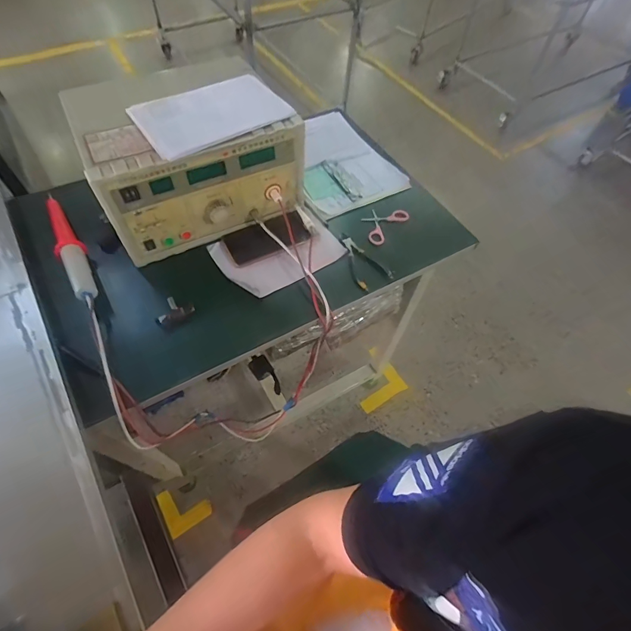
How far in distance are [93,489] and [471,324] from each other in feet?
4.79

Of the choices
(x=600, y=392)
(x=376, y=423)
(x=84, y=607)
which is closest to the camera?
(x=84, y=607)

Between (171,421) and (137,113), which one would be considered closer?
(137,113)

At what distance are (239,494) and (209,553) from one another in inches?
6.69

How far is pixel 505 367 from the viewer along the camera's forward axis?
1485 mm

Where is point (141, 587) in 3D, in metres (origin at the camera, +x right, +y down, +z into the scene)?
(-0.396, 0.619, 0.847)

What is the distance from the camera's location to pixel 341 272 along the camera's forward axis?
2.367 ft

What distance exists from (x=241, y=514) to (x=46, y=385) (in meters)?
0.85

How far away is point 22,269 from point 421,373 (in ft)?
4.13

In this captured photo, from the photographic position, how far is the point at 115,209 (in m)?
0.54

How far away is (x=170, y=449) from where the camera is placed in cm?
116.7

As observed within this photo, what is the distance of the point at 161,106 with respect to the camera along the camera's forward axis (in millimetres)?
579

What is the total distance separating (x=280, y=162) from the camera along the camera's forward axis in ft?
2.04

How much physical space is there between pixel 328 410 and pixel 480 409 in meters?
0.57

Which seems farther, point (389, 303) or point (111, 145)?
point (389, 303)

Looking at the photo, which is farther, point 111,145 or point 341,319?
point 341,319

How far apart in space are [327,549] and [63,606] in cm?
42.6

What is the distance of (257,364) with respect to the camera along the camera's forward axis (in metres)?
0.74

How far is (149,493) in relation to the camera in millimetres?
963

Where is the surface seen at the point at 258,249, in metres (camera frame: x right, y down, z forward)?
(-0.108, -0.127, 0.711)

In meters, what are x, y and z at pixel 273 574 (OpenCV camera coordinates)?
(-0.034, 0.211, 0.304)

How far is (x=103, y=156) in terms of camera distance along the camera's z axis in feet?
1.70

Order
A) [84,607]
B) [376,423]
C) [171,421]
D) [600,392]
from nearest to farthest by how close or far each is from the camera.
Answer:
1. [84,607]
2. [171,421]
3. [376,423]
4. [600,392]
